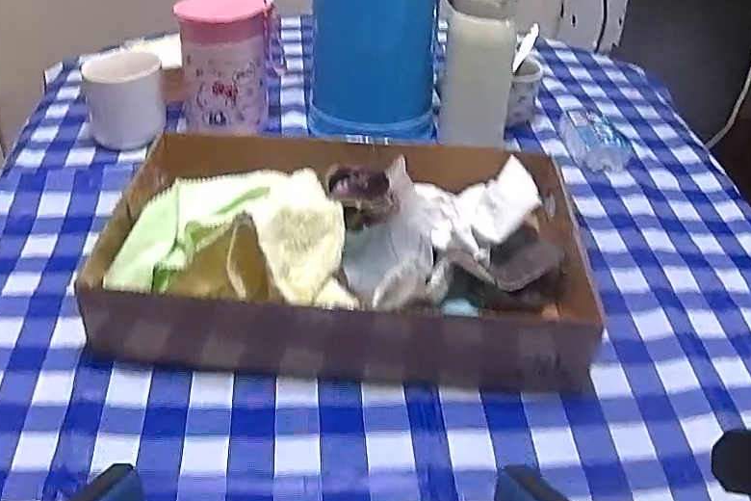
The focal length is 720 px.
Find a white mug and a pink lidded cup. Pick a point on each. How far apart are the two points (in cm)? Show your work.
White mug: at (121, 101), depth ≈ 66.8 cm
Pink lidded cup: at (225, 63), depth ≈ 66.0 cm
Gap across the image ≈ 10.9 cm
Depth gap = 66.8 - 66.0 = 0.8 cm
Total distance = √(gap across the image² + depth gap²) = √(10.9² + 0.8²) = 10.9 cm
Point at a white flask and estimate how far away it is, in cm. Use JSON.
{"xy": [480, 58], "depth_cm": 63.1}
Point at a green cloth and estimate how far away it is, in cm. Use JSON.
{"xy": [168, 231], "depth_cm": 47.8}
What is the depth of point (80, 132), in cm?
73.9
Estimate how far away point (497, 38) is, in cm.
61.6
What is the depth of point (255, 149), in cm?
60.3
